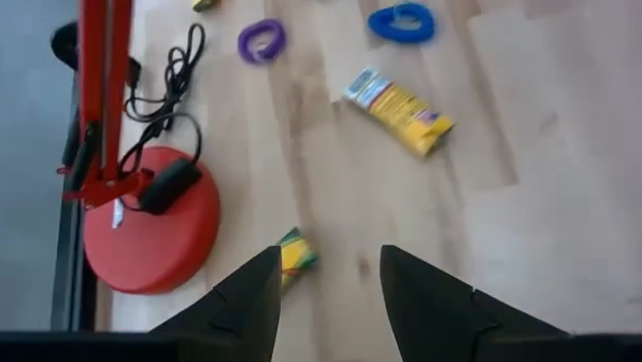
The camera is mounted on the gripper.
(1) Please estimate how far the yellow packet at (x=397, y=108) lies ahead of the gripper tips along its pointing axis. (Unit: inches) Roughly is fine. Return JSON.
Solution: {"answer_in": 8}
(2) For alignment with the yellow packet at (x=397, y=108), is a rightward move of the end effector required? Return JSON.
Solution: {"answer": true}
